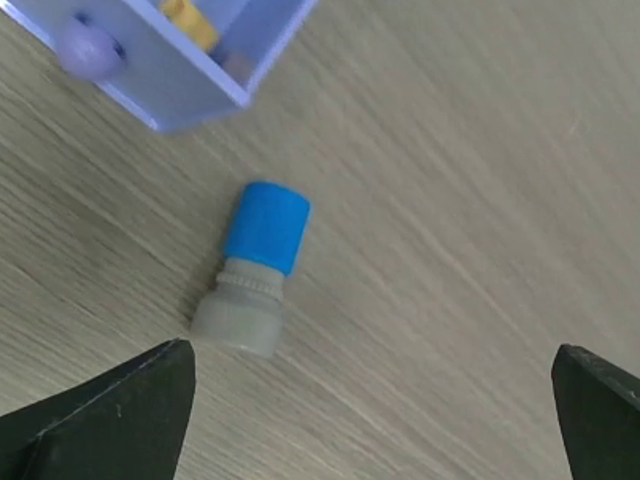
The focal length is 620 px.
[request] From this vantage point, how far off is the surface at (x=123, y=166)?
[reply] 23.7 cm
[request] Checking: how far is the surface at (x=440, y=131) from my camera right now?
[reply] 31.1 cm
[request] Distance of the surface at (x=596, y=7) relative to the surface at (x=123, y=166)?
[reply] 29.6 cm
[request] Find the depth of the surface at (x=367, y=415).
[reply] 29.2 cm
[request] Let me know the depth of the surface at (x=183, y=16).
[reply] 23.1 cm
[request] From the camera, how far is the surface at (x=283, y=216)?
[reply] 24.0 cm
[request] please estimate depth for the surface at (x=596, y=7)
[reply] 37.0 cm
[request] Estimate depth: the surface at (x=54, y=447).
[reply] 8.9 cm
